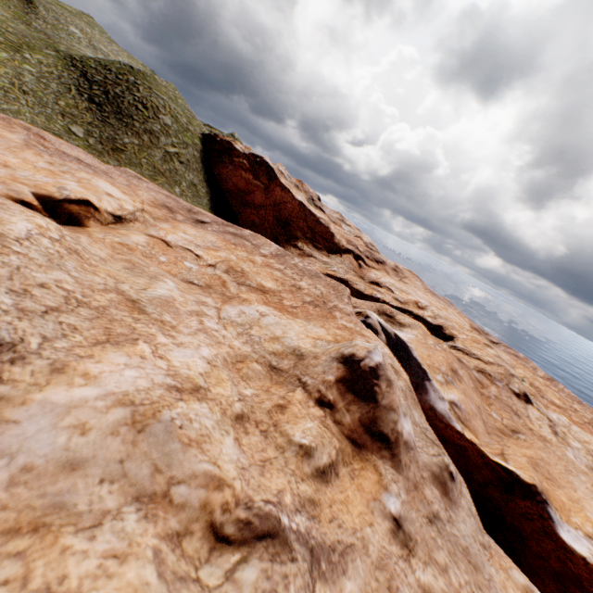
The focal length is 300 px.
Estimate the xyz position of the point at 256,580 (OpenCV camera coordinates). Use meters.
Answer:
(-0.88, 6.18, 6.45)

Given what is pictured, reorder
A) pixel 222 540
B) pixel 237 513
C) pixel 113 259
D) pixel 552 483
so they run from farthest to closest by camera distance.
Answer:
pixel 552 483
pixel 113 259
pixel 237 513
pixel 222 540

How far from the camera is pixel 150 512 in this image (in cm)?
659

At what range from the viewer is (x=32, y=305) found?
29.8ft

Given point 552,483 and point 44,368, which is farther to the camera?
point 552,483

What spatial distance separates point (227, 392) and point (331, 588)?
6.37 metres

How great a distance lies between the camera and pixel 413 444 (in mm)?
13375

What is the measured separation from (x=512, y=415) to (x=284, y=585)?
2705cm

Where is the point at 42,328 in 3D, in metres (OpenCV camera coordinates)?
(-7.52, 0.95, 8.77)

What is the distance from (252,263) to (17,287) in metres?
14.9

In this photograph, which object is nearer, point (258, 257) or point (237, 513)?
point (237, 513)

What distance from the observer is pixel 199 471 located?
779 centimetres

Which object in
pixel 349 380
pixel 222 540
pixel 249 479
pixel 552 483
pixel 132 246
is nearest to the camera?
pixel 222 540

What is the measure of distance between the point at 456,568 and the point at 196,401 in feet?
36.8

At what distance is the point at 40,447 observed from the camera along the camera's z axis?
21.4ft

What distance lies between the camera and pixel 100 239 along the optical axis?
1634 centimetres

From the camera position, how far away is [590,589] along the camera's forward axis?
14836 millimetres

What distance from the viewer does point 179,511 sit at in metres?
7.04

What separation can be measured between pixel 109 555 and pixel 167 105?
44479 millimetres

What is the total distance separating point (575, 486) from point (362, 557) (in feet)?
72.2

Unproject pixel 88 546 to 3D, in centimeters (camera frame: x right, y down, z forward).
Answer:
(-386, 464, 550)

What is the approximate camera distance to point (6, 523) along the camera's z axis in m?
5.33

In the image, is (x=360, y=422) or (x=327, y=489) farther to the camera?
(x=360, y=422)
